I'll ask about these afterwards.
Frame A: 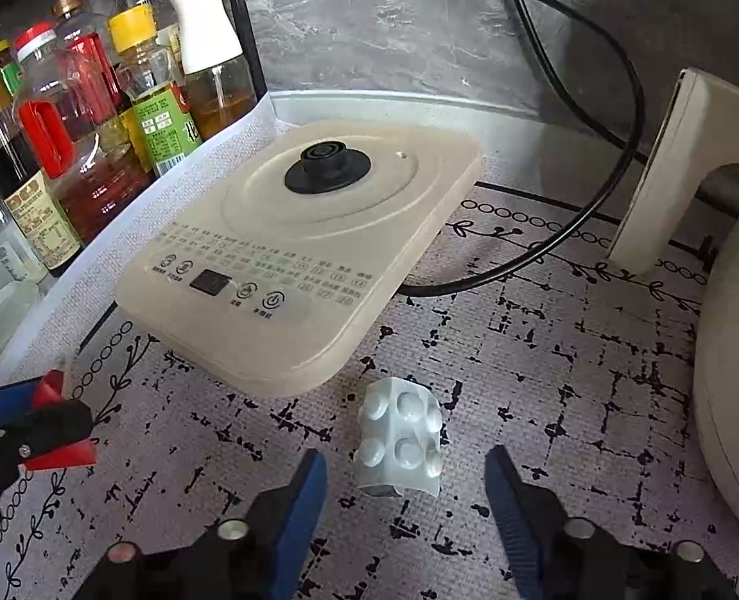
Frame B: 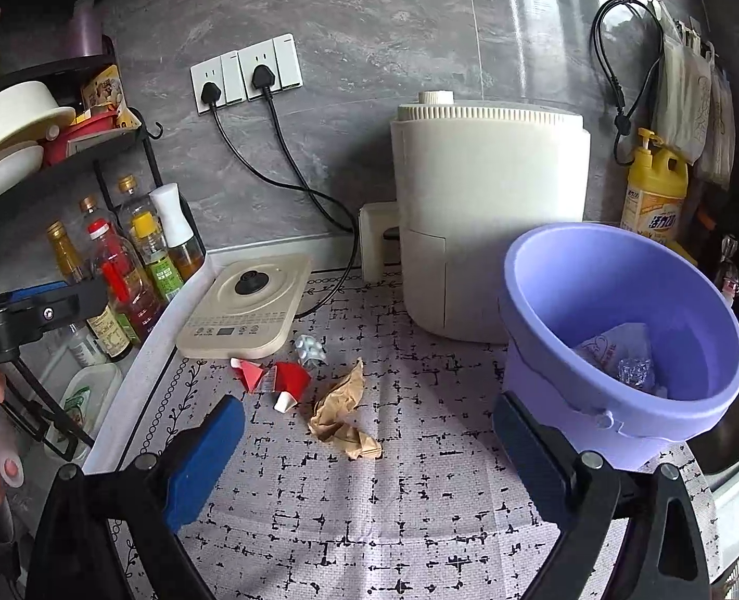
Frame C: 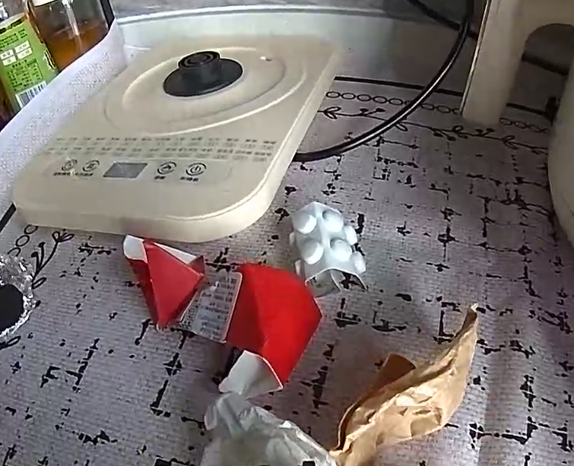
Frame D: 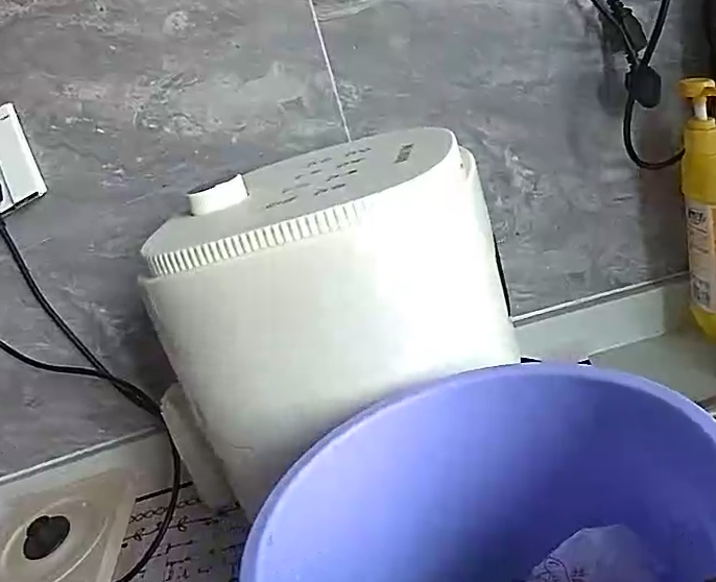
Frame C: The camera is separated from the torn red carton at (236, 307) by 18.4 centimetres.
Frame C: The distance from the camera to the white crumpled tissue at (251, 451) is 12.8 centimetres.
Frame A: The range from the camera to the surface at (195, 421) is 17.1 centimetres.
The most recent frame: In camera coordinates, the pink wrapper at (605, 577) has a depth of 27.1 centimetres.
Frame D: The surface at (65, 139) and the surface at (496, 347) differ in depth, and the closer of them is the surface at (496, 347).
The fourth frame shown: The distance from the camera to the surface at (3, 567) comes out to 50.5 centimetres.
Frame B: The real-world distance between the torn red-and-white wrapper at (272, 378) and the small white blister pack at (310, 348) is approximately 5.6 centimetres.
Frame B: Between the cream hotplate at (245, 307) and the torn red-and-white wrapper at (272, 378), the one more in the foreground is the torn red-and-white wrapper.
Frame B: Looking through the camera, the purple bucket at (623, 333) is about 23.0 centimetres away.
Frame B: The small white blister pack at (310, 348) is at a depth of 35.5 centimetres.
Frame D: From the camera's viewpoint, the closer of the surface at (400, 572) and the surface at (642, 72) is the surface at (400, 572).
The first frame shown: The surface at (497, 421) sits 15.1 centimetres from the camera.
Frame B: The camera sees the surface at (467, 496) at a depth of 22.1 centimetres.
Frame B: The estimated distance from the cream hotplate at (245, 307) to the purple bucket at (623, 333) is 46.0 centimetres.
